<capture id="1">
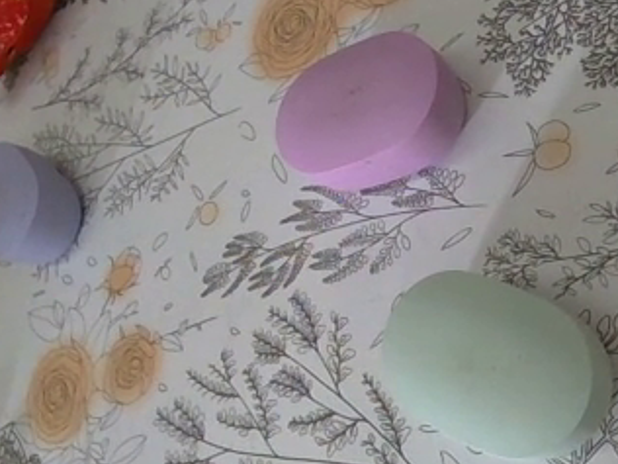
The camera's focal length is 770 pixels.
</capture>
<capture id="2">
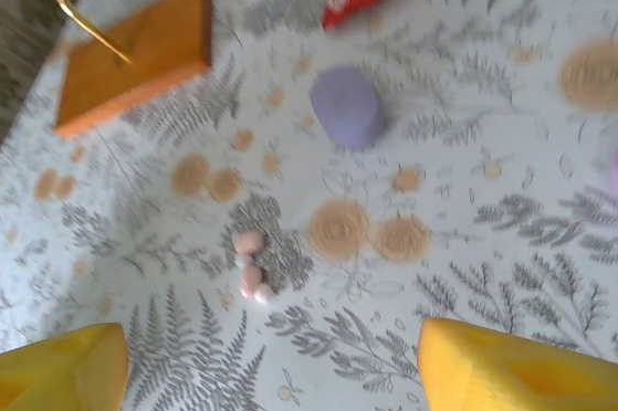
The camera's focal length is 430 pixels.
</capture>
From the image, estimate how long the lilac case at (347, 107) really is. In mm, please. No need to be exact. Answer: 62 mm
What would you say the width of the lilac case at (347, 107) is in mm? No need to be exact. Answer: 41 mm
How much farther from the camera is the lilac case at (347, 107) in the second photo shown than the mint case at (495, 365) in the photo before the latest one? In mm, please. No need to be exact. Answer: 96 mm
